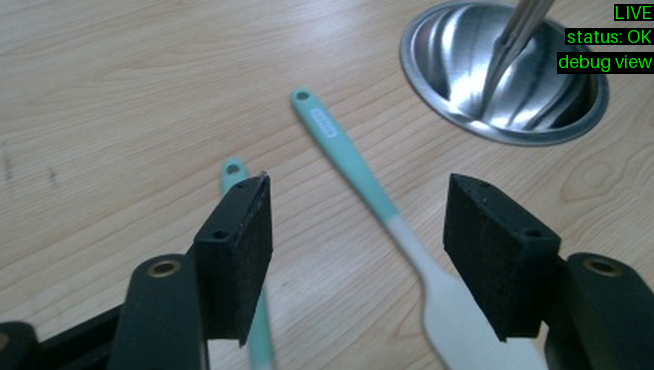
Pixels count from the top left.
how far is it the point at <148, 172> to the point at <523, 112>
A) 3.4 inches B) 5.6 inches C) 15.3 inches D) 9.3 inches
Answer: D)
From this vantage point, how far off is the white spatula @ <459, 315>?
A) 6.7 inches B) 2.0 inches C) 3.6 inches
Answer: A)
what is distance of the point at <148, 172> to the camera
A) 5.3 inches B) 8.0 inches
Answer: B)
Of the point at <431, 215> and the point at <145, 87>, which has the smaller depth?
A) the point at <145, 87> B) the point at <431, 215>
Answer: B)
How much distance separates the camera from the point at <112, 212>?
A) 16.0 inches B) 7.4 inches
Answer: B)
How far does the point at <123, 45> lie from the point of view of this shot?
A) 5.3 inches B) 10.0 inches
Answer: B)
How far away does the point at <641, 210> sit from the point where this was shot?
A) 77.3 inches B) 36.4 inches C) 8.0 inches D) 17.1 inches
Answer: C)
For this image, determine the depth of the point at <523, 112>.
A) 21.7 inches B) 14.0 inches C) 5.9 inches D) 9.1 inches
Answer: D)
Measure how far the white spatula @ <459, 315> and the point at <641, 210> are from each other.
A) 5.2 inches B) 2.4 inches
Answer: A)
